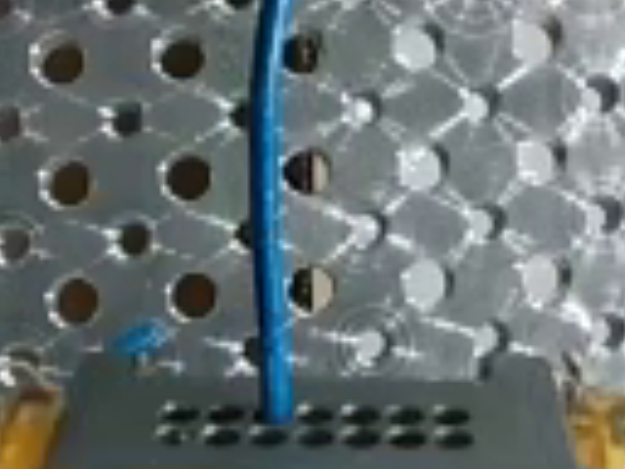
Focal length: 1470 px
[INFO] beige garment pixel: Not in view
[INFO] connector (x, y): [305, 461]
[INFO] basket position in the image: Can't see any basket
